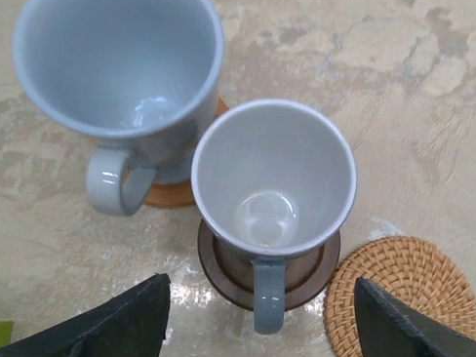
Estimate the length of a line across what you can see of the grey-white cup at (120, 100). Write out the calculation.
Real span ≈ 7.3 cm
Endpoints: (32, 100), (217, 100)
Span in pixels = 217 − 32 = 185 px
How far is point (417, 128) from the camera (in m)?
0.273
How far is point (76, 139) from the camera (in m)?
0.253
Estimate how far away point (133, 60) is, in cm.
19.6
